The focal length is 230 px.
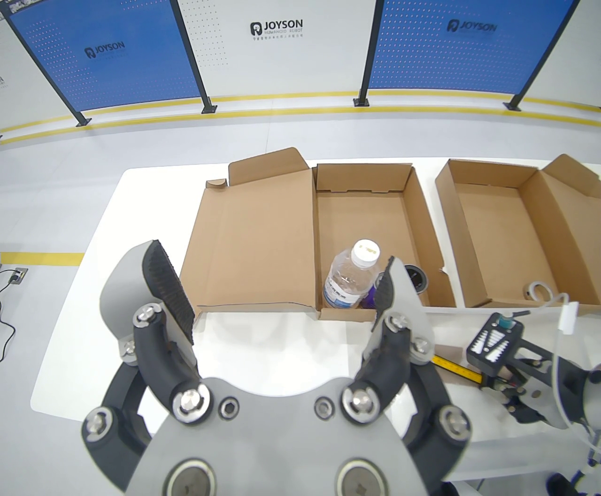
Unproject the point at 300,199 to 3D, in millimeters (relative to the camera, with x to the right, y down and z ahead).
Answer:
(32, -103, 458)

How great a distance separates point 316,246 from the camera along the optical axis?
1.415 feet

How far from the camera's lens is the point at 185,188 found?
57.3cm

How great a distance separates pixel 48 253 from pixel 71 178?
790 mm

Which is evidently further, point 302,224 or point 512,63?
point 512,63

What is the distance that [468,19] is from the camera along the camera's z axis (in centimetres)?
147.6

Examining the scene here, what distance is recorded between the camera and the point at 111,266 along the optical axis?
1.591 feet

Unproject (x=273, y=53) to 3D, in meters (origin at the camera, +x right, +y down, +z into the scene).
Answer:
(-0.097, -1.664, 1.821)

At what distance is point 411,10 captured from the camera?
1482 millimetres

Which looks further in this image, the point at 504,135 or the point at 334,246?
the point at 504,135

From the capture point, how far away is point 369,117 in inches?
77.66

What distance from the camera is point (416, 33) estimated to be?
1.60 m

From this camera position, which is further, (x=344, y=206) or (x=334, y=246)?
(x=344, y=206)

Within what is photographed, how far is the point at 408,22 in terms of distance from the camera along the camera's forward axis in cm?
155.2

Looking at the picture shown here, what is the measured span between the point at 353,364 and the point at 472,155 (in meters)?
2.11

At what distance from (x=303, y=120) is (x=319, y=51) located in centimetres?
53.4

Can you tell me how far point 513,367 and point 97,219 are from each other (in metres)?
2.17
